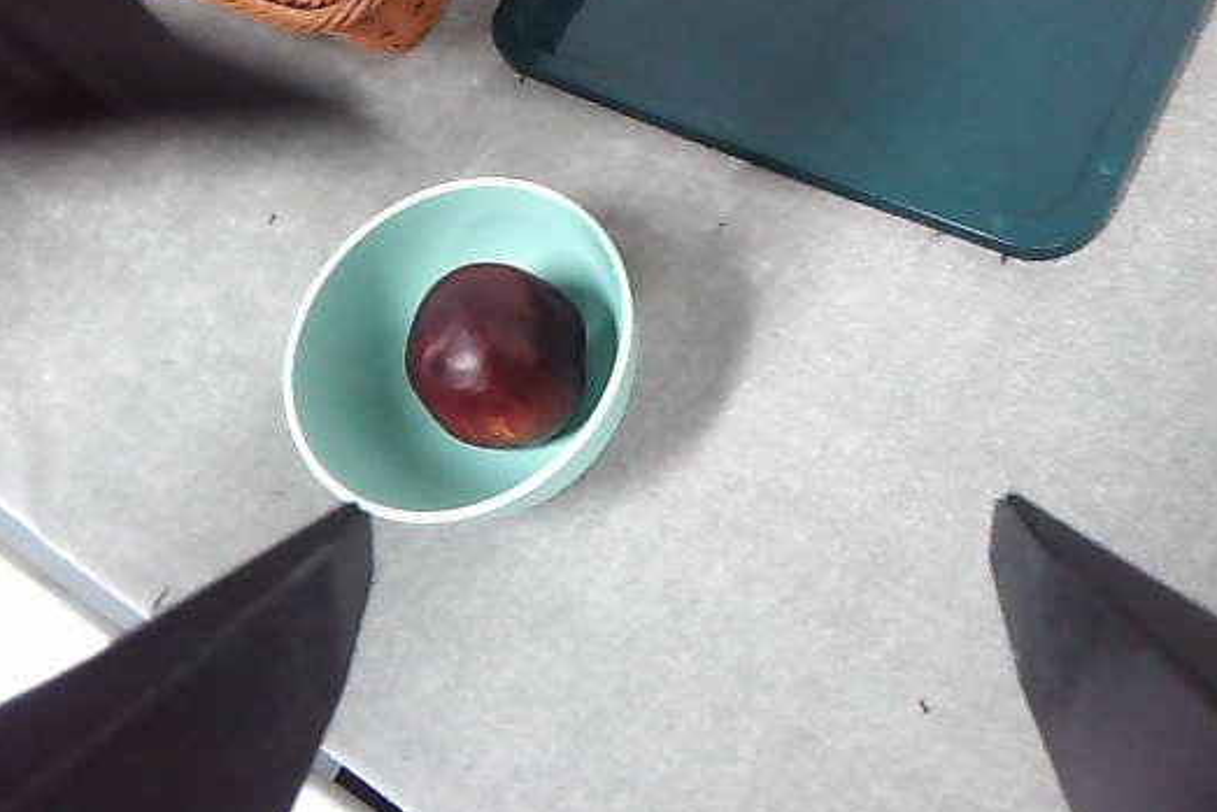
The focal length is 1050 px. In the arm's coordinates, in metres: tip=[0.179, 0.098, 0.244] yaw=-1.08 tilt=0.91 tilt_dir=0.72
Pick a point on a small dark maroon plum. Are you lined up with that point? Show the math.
Small dark maroon plum: pixel (494, 352)
Where the gripper would land, going straight down: (886, 736)
Offset right in the picture ≈ -0.107 m
Offset up in the picture ≈ 0.107 m
Picture right, in the arm's axes = (cos(yaw), sin(yaw)) = (cos(-1.08), sin(-1.08)) = (0.471, -0.882)
Picture up, in the arm's axes = (-sin(yaw), cos(yaw)) = (0.882, 0.471)
Move = offset right · picture right + offset up · picture up = -0.107 · (0.471, -0.882) + 0.107 · (0.882, 0.471) = (0.044, 0.145) m
Goal = tip + move = (0.179, 0.098) + (0.044, 0.145) = (0.223, 0.243) m
Distance to move = √(0.044² + 0.145²) = 0.152 m
Lined up (within 0.02 m)? 0.152 ≥ 0.02, so no
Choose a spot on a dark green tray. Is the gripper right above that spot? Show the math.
Dark green tray: pixel (938, 33)
Where the gripper would land, going straight down: (886, 736)
Offset right in the picture ≈ 0.043 m
Offset up in the picture ≈ 0.248 m
Picture right, in the arm's axes = (cos(yaw), sin(yaw)) = (cos(-1.08), sin(-1.08)) = (0.471, -0.882)
Picture up, in the arm's axes = (-sin(yaw), cos(yaw)) = (0.882, 0.471)
Move = offset right · picture right + offset up · picture up = 0.043 · (0.471, -0.882) + 0.248 · (0.882, 0.471) = (0.239, 0.079) m
Goal = tip + move = (0.179, 0.098) + (0.239, 0.079) = (0.418, 0.177) m
Distance to move = √(0.239² + 0.079²) = 0.252 m
Lined up (within 0.02 m)? 0.252 ≥ 0.02, so no
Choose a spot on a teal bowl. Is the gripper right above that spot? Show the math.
Teal bowl: pixel (366, 436)
Where the gripper would land, going straight down: (886, 736)
Offset right in the picture ≈ -0.166 m
Offset up in the picture ≈ 0.094 m
Picture right, in the arm's axes = (cos(yaw), sin(yaw)) = (cos(-1.08), sin(-1.08)) = (0.471, -0.882)
Picture up, in the arm's axes = (-sin(yaw), cos(yaw)) = (0.882, 0.471)
Move = offset right · picture right + offset up · picture up = -0.166 · (0.471, -0.882) + 0.094 · (0.882, 0.471) = (0.005, 0.191) m
Goal = tip + move = (0.179, 0.098) + (0.005, 0.191) = (0.184, 0.289) m
Distance to move = √(0.005² + 0.191²) = 0.191 m
Lined up (within 0.02 m)? 0.191 ≥ 0.02, so no
